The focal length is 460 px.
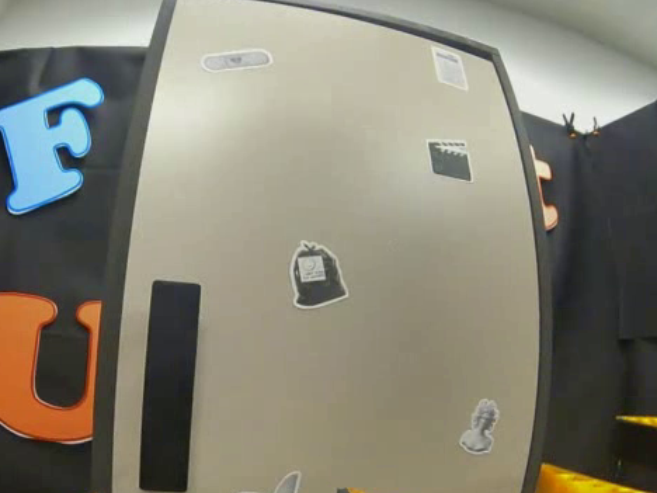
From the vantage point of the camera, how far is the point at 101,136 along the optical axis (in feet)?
2.716

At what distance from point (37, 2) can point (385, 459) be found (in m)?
2.112

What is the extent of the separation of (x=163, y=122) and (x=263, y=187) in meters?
0.098

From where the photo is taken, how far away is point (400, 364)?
322mm

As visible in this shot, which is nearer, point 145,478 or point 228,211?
point 145,478

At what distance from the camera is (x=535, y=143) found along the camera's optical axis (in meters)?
1.111

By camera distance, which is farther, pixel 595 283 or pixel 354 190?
pixel 595 283

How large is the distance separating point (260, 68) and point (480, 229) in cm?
24.7

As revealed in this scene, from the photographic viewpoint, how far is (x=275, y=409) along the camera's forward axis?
28.4 cm

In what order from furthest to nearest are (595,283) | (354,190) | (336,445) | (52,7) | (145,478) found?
(52,7), (595,283), (354,190), (336,445), (145,478)

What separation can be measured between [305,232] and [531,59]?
4.879ft

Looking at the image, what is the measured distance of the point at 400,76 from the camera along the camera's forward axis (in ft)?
1.347

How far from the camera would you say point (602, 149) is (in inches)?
42.90

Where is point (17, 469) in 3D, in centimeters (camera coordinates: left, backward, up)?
(52.8, -54.8, -43.5)

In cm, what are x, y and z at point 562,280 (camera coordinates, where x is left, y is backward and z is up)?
(-57.1, -98.4, -7.1)

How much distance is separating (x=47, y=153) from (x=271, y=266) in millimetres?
742

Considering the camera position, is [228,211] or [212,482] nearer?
[212,482]

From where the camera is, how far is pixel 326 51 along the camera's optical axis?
395 mm

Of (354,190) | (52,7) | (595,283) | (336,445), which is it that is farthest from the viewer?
(52,7)

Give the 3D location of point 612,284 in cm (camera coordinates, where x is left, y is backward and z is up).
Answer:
(-73.3, -97.9, -7.7)

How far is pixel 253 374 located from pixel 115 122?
0.795 metres

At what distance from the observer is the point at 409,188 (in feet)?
1.217

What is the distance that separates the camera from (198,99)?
0.337m
